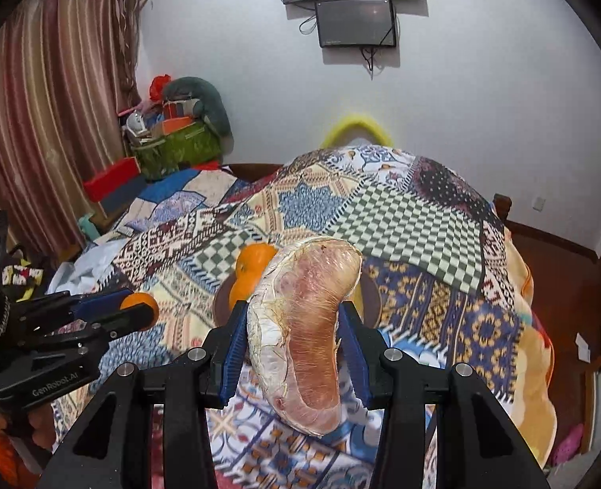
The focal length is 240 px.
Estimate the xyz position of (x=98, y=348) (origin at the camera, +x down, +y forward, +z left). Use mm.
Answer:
(60, 95, 116)

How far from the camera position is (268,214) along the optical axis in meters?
0.422

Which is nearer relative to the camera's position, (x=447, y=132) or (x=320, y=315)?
(x=320, y=315)

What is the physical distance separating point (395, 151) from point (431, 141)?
81.6 centimetres

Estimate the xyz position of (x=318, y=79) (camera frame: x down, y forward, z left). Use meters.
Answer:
(-0.923, 1.145, -0.108)

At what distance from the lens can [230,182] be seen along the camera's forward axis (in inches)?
37.58

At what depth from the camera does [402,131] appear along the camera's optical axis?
1.168 meters

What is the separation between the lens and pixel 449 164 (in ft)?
3.812

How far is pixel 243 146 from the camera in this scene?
1609mm

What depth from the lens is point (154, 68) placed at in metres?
1.359

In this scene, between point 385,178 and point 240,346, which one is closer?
point 240,346

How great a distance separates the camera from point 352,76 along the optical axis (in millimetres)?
1069

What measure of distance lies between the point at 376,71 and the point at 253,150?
3.193ft

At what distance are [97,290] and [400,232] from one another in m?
0.549

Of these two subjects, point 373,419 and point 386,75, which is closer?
point 373,419

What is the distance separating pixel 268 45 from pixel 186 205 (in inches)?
42.17

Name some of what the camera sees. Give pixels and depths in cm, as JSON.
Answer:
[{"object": "wrapped pomelo segment", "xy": [305, 331], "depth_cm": 11.2}]

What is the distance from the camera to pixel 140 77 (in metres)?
1.364
